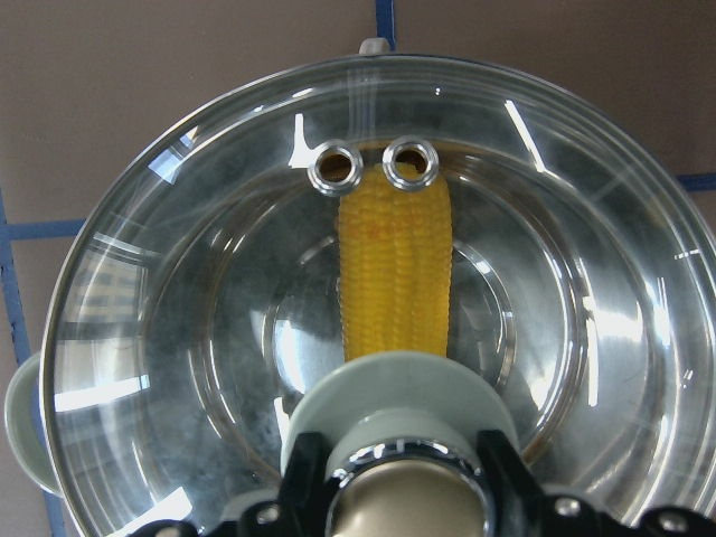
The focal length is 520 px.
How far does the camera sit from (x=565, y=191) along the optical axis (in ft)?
0.672

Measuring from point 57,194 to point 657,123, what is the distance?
0.353 metres

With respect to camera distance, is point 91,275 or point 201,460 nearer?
point 91,275

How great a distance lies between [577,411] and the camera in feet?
0.824

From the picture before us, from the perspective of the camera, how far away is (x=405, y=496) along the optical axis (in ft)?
0.405

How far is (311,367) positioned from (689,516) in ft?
0.661

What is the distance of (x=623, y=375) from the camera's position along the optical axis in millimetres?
226

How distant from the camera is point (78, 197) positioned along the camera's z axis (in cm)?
30.7

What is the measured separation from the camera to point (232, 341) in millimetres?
263

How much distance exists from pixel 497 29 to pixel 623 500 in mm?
243

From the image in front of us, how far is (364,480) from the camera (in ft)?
0.407

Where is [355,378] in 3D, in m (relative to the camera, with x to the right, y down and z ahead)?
(-0.003, 0.034, 0.153)

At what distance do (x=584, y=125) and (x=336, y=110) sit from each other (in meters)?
0.089

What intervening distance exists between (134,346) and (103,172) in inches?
5.38

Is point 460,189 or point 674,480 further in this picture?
point 460,189

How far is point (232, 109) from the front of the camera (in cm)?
18.4

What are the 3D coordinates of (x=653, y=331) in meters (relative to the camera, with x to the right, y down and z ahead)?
(0.115, 0.026, 0.205)

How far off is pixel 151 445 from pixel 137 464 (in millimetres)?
10

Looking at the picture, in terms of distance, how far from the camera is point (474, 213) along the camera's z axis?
0.252m

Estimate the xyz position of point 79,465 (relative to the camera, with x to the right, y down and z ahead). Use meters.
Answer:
(-0.106, 0.075, 0.191)

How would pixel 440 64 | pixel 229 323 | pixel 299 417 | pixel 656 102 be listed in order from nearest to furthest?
1. pixel 299 417
2. pixel 440 64
3. pixel 229 323
4. pixel 656 102

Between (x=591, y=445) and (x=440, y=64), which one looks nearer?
(x=440, y=64)

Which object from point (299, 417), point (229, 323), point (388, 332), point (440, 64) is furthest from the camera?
point (229, 323)
